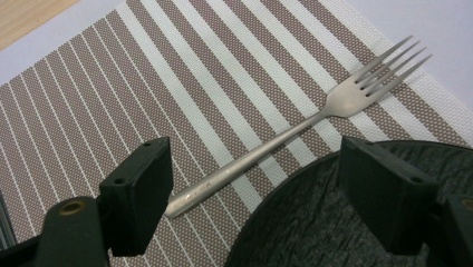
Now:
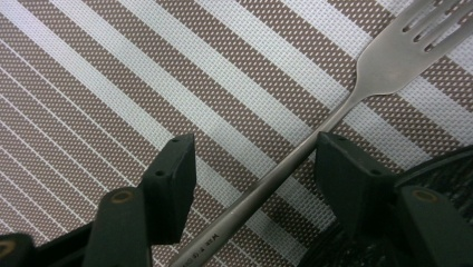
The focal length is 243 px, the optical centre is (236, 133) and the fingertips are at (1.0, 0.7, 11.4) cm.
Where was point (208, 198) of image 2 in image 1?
[210, 159]
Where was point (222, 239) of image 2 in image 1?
[212, 189]
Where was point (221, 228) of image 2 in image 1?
[214, 181]
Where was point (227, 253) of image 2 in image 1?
[211, 203]
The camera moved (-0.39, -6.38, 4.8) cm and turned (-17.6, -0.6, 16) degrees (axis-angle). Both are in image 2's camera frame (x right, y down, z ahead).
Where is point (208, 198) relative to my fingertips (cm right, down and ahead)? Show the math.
Same point in image 1: (210, 159)
Lens distortion: small
With the camera's turn undone = (210, 159) rotated by (17.6, 0.6, -16) degrees = (210, 91)
Disparity in y = 91 - 198 = -107 px
Pixels from centre = 91 - 133 = -42 px
Depth = (focal length × move down - pixels from centre × move ahead) / disparity = (243 × (-6.38) - (-42) × 4.8) / (-107) = (-1550.34 - (-201.6)) / (-107) = -1348.74 / (-107) = 12.6 cm
Right of the camera = (x - centre x) × depth / focal length = (208 - 236) × 12.6 / 243 = -1.5 cm
Down from the camera = (y - centre y) × depth / focal length = (198 - 133) × 12.6 / 243 = 3.4 cm
Offset = (right, down, depth) - fingertips = (-1.5, 3.4, 12.6) - (1.0, 0.7, 11.4) = (-2.5, 2.7, 1.2) cm
Would closing now pinch that exact spot? no
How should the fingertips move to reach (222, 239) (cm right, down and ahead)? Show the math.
Same point in image 1: (212, 189)
Lens distortion: small
With the camera's turn undone = (212, 189) rotated by (17.6, 0.6, -16) degrees = (221, 118)
Disparity in y = 118 - 239 = -121 px
Pixels from centre = 118 - 133 = -15 px
Depth = (focal length × move down - pixels from centre × move ahead) / disparity = (243 × (-6.38) - (-15) × 4.8) / (-121) = (-1550.34 - (-72)) / (-121) = -1478.34 / (-121) = 12.2 cm
Right of the camera = (x - centre x) × depth / focal length = (222 - 236) × 12.2 / 243 = -0.7 cm
Down from the camera = (y - centre y) × depth / focal length = (239 - 133) × 12.2 / 243 = 5.3 cm
Offset = (right, down, depth) - fingertips = (-0.7, 5.3, 12.2) - (1.0, 0.7, 11.4) = (-1.7, 4.6, 0.8) cm
Would closing now pinch that exact spot? no
